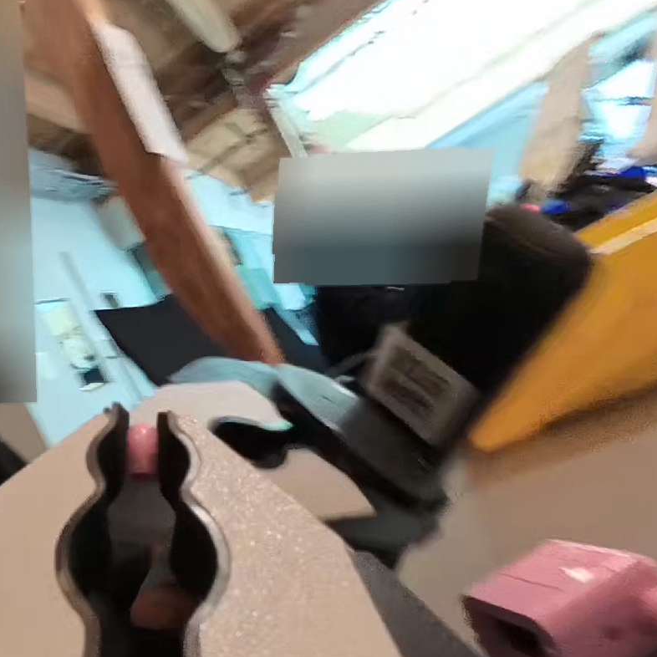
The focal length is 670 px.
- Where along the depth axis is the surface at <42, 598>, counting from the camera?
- 7.3 centimetres
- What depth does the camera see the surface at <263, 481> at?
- 10.7 centimetres
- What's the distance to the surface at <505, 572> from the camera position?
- 27.1 centimetres
